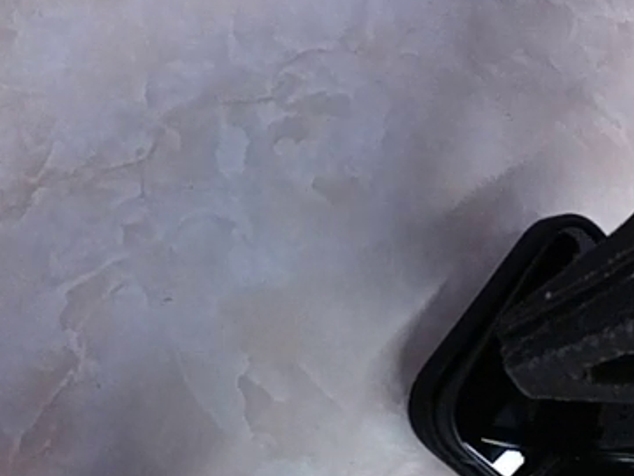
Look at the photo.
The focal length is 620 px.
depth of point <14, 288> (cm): 12.6
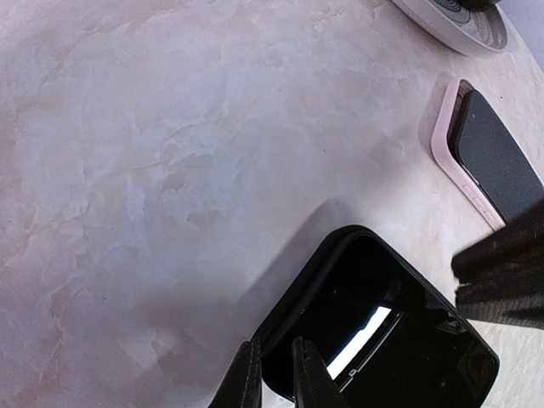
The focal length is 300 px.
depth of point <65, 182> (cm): 9.8
